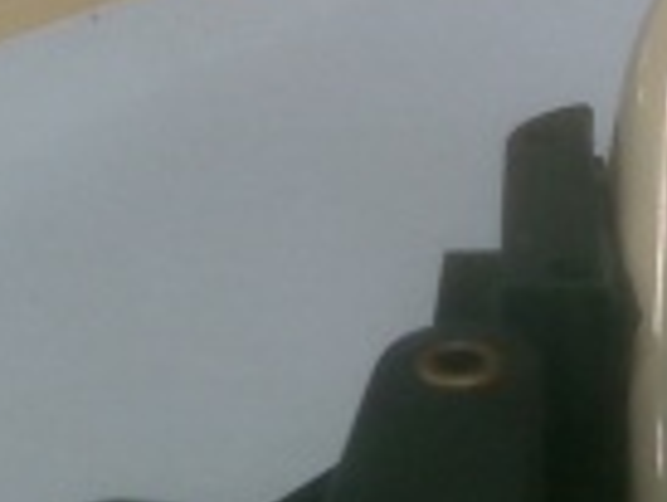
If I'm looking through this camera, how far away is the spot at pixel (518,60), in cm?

Approximately 23.3 centimeters.

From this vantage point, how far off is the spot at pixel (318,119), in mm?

Approximately 233 millimeters.

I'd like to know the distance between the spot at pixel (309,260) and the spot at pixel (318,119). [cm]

Approximately 3.3 centimeters.

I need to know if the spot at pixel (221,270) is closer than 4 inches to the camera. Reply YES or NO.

NO.

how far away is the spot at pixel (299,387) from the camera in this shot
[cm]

Approximately 21.0 centimeters.

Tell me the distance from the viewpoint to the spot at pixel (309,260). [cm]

Approximately 22.0 centimeters.

